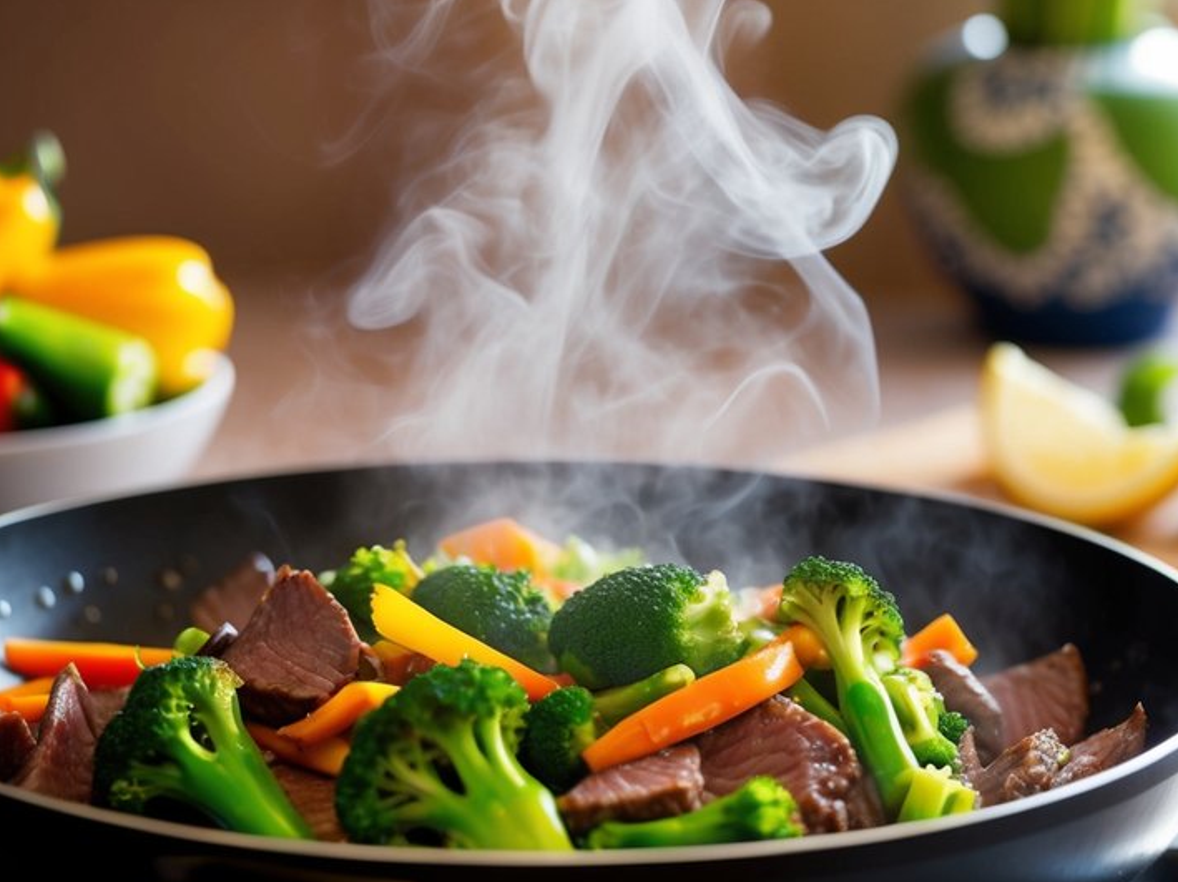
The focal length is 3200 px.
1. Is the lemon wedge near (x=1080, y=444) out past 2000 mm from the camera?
No
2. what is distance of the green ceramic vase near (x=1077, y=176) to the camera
The camera is 1338 mm from the green ceramic vase near (x=1077, y=176).
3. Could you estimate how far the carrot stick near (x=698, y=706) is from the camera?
Approximately 734 mm.
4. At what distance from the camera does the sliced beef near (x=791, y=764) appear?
It's about 721 mm away.
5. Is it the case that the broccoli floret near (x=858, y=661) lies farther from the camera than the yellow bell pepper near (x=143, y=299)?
No
